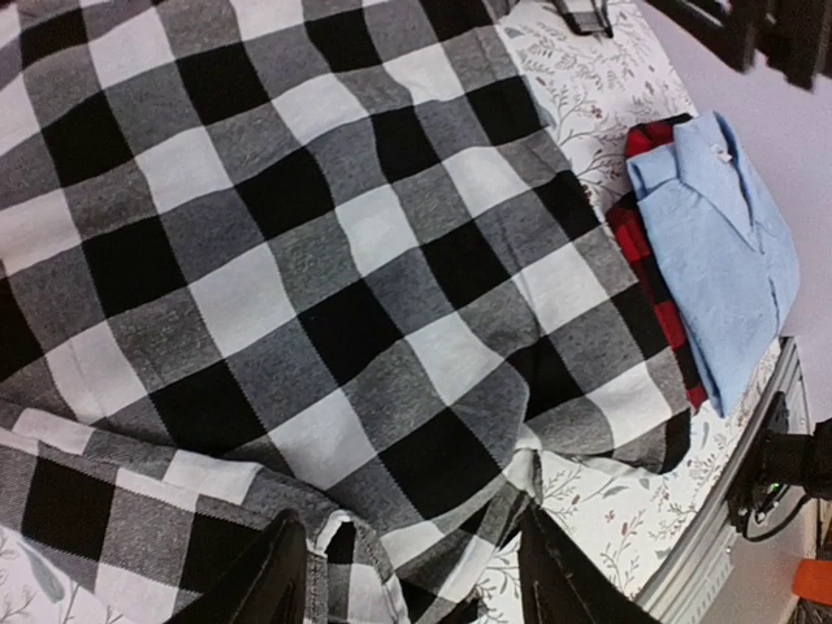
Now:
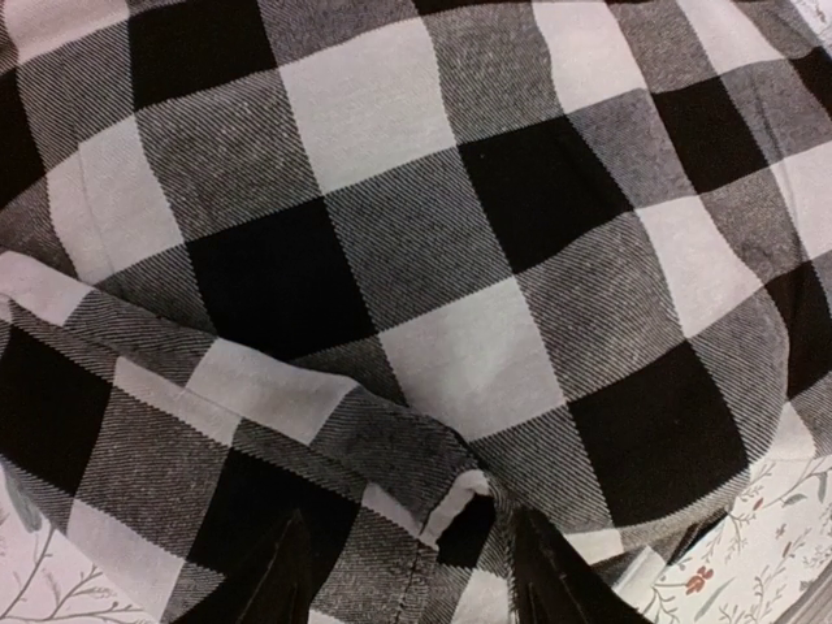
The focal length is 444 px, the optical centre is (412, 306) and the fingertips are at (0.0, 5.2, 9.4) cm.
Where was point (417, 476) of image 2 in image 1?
[305, 517]
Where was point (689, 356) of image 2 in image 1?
[450, 416]
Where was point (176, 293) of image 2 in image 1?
[148, 425]
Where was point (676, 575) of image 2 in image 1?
[515, 558]
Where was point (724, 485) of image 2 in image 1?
[488, 484]
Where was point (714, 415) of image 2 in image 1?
[470, 446]
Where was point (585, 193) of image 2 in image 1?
[375, 330]
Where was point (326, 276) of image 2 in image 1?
[234, 404]
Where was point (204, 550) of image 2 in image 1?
[188, 579]
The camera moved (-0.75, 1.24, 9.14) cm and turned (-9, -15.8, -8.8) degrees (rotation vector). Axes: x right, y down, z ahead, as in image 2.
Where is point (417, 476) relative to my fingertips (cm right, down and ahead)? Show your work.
In image 1: (305, 517)
Lens distortion: too large to triangulate
Depth ~ 10.4 cm
Right of the camera ~ 0.1 cm
Down from the camera ~ 4.2 cm
From the fingertips = (right, down, depth) - fingertips = (0.1, 4.2, 10.4) - (0.0, 5.2, 9.4) = (0.1, -1.0, 1.0) cm
Would the fingertips close on that exact spot? maybe
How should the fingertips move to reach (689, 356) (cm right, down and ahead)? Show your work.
In image 1: (450, 416)
Lens distortion: too large to triangulate
Depth ~ 10.0 cm
Right of the camera ~ 7.2 cm
Down from the camera ~ 1.3 cm
From the fingertips = (right, down, depth) - fingertips = (7.2, 1.3, 10.0) - (0.0, 5.2, 9.4) = (7.2, -3.9, 0.6) cm
Would the fingertips close on that exact spot? no
